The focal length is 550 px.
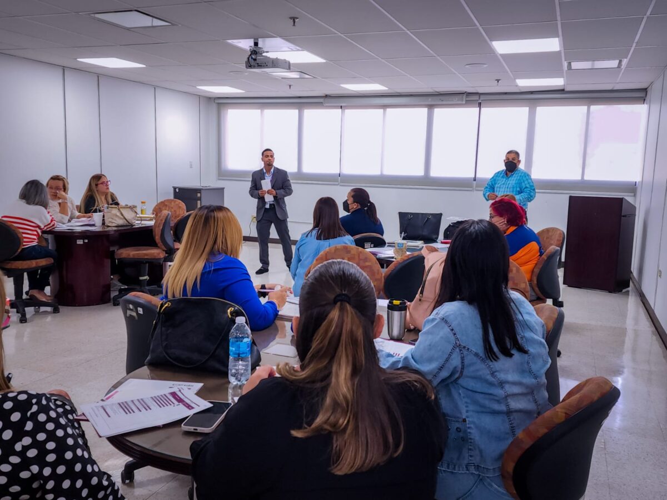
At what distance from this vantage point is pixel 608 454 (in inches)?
119

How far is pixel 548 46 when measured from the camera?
5520 mm

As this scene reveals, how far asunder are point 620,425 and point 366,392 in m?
2.92

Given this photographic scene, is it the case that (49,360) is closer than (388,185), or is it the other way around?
(49,360)

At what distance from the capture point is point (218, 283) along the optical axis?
235 cm

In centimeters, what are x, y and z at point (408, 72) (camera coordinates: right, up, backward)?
(99, 236, -729)

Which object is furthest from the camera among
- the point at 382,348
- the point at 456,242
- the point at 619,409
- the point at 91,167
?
the point at 91,167

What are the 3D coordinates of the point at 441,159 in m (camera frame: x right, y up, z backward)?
(1.92, 1.61, -9.75)

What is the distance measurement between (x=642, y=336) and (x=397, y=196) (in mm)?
5424

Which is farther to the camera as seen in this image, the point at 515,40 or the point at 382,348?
the point at 515,40

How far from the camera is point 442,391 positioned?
1620mm

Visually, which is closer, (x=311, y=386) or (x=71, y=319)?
(x=311, y=386)

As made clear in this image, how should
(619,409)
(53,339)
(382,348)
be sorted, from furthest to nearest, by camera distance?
1. (53,339)
2. (619,409)
3. (382,348)

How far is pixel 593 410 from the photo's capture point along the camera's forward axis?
1359 millimetres

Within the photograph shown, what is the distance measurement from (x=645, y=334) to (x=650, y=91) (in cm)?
434

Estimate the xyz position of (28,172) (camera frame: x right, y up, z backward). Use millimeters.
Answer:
(-4200, 1066, -7547)

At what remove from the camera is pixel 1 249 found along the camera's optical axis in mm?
4887

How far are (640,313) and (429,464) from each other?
5.92m

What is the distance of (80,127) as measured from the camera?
27.2 ft

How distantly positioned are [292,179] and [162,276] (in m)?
4.68

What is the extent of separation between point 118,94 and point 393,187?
4.93 meters

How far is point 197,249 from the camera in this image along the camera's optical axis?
7.89 feet

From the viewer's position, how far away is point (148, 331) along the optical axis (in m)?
2.41
